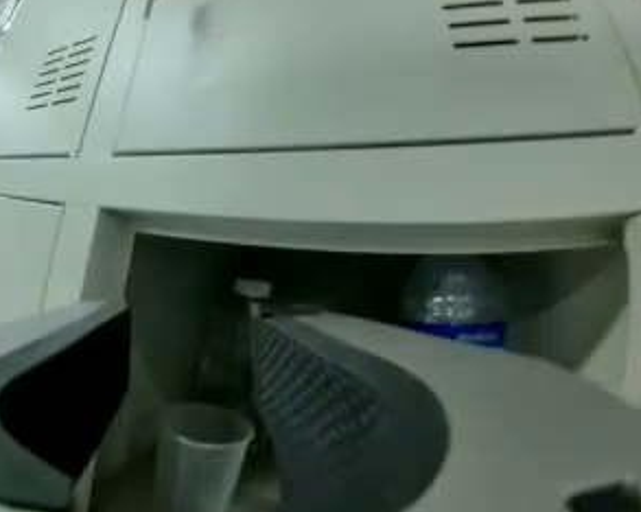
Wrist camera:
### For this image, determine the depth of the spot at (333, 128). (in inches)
5.3in

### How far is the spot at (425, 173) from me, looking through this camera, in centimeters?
13.0cm

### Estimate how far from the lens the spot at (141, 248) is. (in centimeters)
19.0cm

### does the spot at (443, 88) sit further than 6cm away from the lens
Yes

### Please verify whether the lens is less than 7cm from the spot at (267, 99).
No

